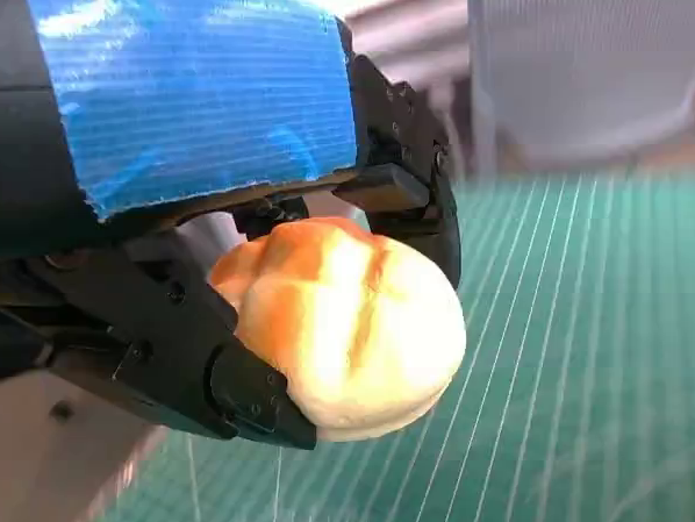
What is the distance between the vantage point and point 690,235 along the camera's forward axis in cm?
26.0

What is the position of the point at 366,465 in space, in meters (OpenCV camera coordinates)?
(0.008, 0.087, 0.194)

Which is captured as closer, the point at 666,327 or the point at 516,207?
the point at 666,327

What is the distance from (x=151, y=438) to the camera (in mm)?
241

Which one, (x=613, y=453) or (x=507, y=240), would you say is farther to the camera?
(x=507, y=240)

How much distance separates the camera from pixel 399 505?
0.576ft

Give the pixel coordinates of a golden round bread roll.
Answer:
(346, 327)

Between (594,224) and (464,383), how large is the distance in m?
0.15

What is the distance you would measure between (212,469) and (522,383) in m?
0.15

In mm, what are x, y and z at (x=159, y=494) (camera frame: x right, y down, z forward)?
(-87, 109, 210)

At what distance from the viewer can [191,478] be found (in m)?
0.21

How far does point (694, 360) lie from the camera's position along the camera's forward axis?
0.19m

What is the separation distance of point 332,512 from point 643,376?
0.466 feet

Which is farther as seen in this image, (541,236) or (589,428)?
(541,236)

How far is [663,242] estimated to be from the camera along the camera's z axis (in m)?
0.26

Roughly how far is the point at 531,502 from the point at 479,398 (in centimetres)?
5.1

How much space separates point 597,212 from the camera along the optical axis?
0.998 ft

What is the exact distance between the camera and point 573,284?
9.99 inches
